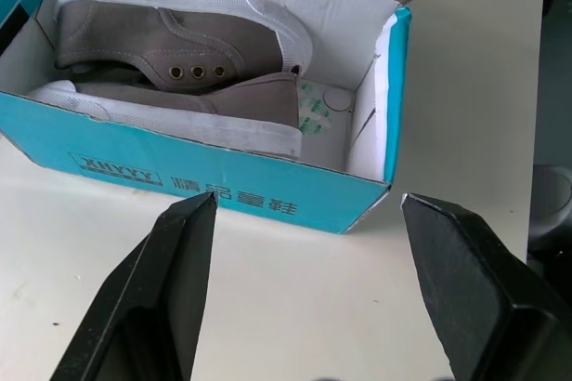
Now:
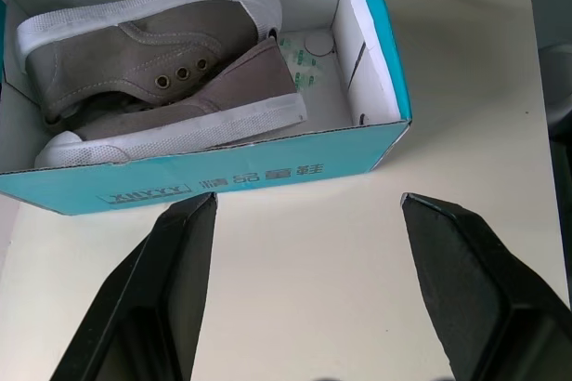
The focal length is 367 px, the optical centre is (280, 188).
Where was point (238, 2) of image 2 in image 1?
[273, 31]
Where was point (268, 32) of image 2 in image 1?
[292, 67]
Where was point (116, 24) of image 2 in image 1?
[156, 7]
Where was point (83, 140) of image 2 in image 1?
[76, 91]
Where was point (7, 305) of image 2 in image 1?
out of view
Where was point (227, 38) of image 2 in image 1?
[251, 58]
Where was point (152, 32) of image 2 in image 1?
[185, 27]
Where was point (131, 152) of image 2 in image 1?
[114, 117]
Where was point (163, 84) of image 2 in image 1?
[176, 74]
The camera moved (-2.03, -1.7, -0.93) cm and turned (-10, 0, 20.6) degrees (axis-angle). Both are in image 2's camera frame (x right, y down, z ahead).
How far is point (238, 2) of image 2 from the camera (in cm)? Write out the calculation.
Same point in image 1: (273, 31)
Lens distortion: small
Corrected for the turn = (273, 31) rotated by (10, 0, -20.6) degrees = (200, -36)
Shift in x = 200 - 238 = -38 px
Pixels from centre = 200 - 280 = -80 px
Depth = (focal length · move right - pixels from centre · move ahead) / shift = (367 · (-2.03) - (-80) · (-0.93)) / (-38) = (-745.01 - 74.4) / (-38) = -819.41 / (-38) = 21.6 cm
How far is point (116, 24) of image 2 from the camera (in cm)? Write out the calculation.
Same point in image 1: (156, 7)
Lens distortion: small
Corrected for the turn = (156, 7) rotated by (10, 0, -20.6) degrees = (71, -16)
Shift in x = 71 - 116 = -45 px
Pixels from centre = 71 - 280 = -209 px
Depth = (focal length · move right - pixels from centre · move ahead) / shift = (367 · (-2.03) - (-209) · (-0.93)) / (-45) = (-745.01 - 194.37) / (-45) = -939.38 / (-45) = 20.9 cm
